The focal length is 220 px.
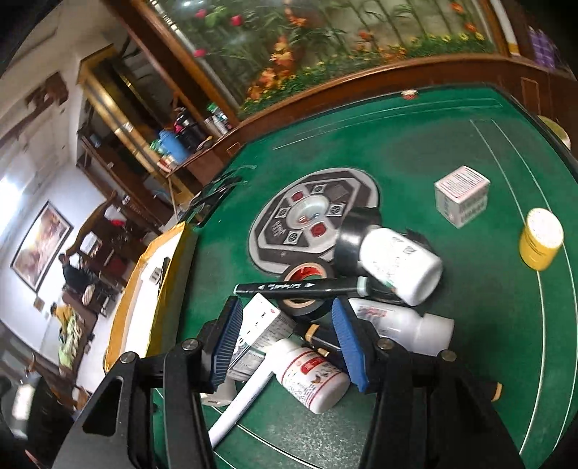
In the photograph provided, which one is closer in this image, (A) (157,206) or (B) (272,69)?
(B) (272,69)

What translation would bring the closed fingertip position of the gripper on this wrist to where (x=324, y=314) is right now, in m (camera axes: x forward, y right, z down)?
(0.055, 0.030, 0.026)

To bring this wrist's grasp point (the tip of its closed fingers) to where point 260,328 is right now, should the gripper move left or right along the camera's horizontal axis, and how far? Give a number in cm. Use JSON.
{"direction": "left", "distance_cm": 2.4}

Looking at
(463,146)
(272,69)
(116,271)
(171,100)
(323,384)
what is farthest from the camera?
(116,271)

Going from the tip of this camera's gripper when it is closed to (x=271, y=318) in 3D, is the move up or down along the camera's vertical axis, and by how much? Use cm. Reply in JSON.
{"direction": "down", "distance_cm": 2.4}

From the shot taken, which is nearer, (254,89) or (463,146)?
(463,146)

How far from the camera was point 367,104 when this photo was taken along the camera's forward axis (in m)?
0.454

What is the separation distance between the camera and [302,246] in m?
0.257

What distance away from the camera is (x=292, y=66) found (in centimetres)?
98.3

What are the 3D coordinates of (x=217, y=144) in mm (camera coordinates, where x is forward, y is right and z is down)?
(1438, -510, -708)

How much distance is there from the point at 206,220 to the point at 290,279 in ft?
1.055

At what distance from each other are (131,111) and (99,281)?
271.2 cm

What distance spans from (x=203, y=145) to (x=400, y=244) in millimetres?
1688

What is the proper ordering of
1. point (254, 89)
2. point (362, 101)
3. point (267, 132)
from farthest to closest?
1. point (254, 89)
2. point (267, 132)
3. point (362, 101)

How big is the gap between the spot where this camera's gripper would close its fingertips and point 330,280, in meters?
0.048

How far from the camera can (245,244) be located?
1.066 ft

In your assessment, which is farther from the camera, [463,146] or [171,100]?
[171,100]

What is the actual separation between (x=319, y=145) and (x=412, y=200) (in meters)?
0.265

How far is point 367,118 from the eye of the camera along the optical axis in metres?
0.398

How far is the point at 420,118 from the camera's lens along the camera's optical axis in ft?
0.995

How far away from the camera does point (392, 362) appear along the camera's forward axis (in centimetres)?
6.4

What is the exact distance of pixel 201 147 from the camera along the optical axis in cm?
148.2

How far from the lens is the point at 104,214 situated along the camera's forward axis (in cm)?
76.3

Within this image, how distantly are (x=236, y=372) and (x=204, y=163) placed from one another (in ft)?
5.643

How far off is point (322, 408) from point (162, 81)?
2.516 metres

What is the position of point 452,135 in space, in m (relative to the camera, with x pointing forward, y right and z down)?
(0.238, 0.249, -0.163)

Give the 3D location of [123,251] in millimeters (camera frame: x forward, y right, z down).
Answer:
(818, -754, 41)
